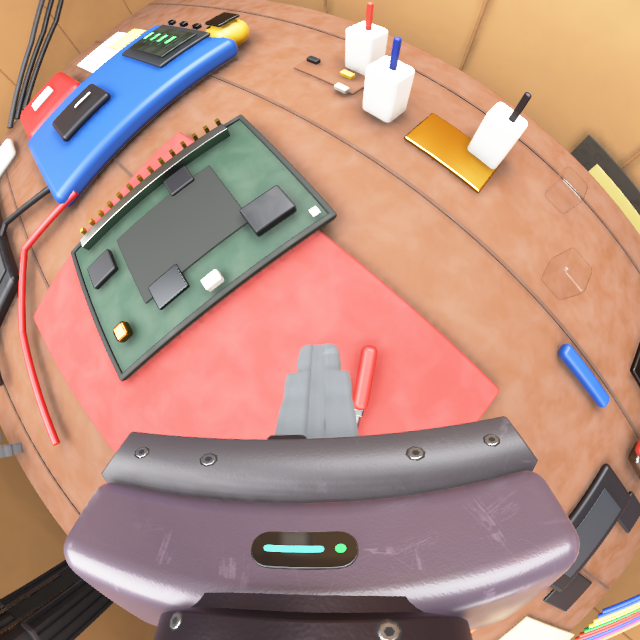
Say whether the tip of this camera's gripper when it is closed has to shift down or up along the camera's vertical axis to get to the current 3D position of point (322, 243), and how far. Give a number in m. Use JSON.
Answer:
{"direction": "up", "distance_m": 0.114}

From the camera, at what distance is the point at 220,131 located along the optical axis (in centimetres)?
36.2

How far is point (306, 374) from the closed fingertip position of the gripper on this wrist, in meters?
0.04

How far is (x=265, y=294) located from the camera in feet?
1.16

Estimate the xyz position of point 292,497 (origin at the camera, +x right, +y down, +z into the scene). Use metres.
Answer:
(-0.006, 0.037, 0.056)

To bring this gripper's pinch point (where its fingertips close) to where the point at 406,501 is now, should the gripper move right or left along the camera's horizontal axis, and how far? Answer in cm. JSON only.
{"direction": "right", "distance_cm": 1.7}

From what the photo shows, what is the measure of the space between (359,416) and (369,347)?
76 mm

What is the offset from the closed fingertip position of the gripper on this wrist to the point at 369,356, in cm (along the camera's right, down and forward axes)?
(5.3, 1.7, 15.8)

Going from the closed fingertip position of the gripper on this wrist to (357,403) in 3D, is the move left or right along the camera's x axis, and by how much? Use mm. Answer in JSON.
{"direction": "right", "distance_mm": 40}

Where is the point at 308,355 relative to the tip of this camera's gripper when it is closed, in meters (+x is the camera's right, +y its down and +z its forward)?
(-0.006, -0.005, -0.017)

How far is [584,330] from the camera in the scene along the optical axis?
0.34 meters

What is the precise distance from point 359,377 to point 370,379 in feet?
0.04

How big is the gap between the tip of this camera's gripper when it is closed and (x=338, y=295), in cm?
19.5

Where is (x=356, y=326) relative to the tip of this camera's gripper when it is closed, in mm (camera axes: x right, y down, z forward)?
(41, -14, 181)

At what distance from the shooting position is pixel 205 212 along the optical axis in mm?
357

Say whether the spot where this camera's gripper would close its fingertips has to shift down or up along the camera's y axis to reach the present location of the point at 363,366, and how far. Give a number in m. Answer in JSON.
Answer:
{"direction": "down", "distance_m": 0.028}

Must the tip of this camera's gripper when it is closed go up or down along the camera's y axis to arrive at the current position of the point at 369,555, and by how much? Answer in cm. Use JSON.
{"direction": "down", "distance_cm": 1.9}

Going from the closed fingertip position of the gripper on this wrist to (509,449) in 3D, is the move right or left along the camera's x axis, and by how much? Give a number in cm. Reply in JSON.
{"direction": "right", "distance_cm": 4.6}

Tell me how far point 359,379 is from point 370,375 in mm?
13

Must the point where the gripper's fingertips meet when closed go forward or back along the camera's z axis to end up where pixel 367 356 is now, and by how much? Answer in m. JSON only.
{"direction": "forward", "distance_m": 0.158}
